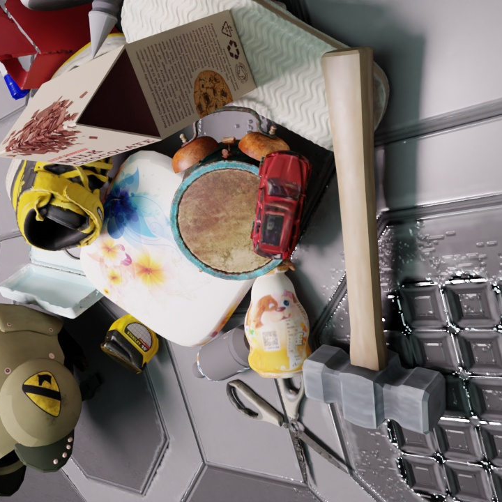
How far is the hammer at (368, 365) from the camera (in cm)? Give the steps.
Edge pixels: (370, 51), (368, 427)
Actual size across the line of sight ≈ 31.2 cm
Size in pixels = √((370 − 368)² + (427 − 51)²) = 376 px
Focal length ≈ 640 px
Depth = focal length × actual size ÷ size in pixels = 640 × 31.2 ÷ 376 = 53.1 cm
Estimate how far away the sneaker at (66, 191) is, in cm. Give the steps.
Edge pixels: (81, 48), (62, 250)
Actual size across the line of sight ≈ 20.9 cm
Size in pixels = √((81 − 62)² + (250 − 48)²) = 203 px
Depth = focal length × actual size ÷ size in pixels = 640 × 20.9 ÷ 203 = 65.9 cm
